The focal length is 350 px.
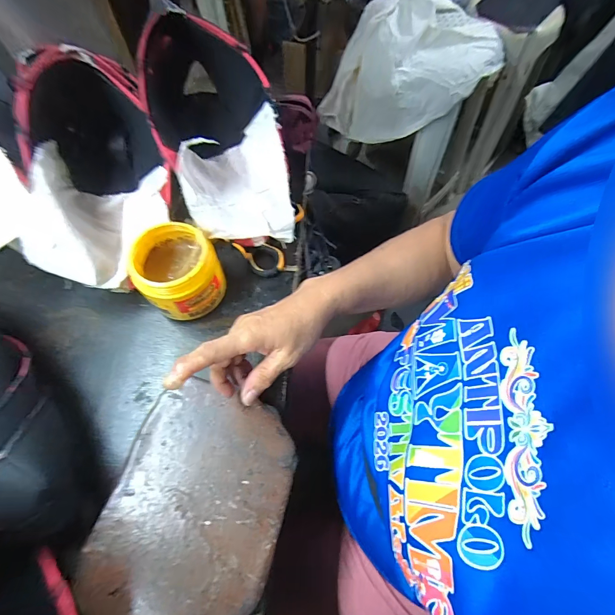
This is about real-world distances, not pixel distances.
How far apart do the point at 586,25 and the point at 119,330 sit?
5.303 feet

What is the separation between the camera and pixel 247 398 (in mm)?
326

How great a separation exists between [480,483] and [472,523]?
24 millimetres

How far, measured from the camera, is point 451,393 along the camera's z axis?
24.7cm

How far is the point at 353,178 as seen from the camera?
110.3cm

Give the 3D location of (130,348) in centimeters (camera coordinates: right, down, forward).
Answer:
(-22.1, 5.2, 43.4)

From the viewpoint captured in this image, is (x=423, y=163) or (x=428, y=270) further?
(x=423, y=163)

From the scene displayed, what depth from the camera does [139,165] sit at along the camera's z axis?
1.618ft

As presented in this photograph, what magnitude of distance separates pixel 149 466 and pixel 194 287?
0.19 meters

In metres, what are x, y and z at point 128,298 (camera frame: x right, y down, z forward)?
(-0.235, -0.011, 0.460)

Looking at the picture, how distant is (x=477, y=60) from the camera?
2.926 ft

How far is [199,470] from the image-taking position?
1.151ft

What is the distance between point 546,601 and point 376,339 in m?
0.40

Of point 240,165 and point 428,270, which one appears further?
point 240,165

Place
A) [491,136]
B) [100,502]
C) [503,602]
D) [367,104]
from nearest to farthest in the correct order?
[503,602] < [100,502] < [367,104] < [491,136]

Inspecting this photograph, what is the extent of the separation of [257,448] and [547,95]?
149.7cm

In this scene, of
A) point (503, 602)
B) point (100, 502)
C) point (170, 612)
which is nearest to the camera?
point (503, 602)

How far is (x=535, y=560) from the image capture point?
0.16 metres

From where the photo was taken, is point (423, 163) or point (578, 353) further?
point (423, 163)

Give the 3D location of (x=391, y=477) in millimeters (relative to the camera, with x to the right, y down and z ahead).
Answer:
(66, 136, 269)

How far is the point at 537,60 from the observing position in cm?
110.0

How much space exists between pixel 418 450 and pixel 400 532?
6.0 cm

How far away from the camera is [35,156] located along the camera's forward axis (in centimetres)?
38.7
